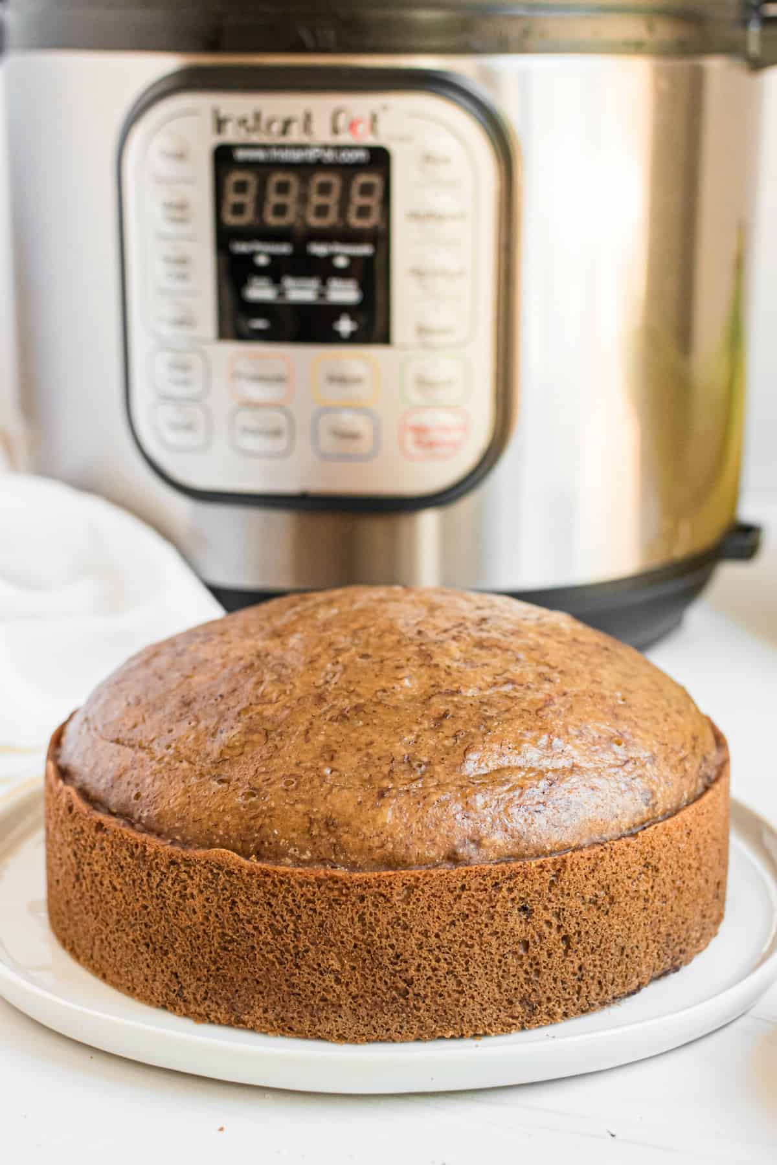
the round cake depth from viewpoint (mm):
574
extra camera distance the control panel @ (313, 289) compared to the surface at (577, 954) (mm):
238
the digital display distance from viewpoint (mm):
819
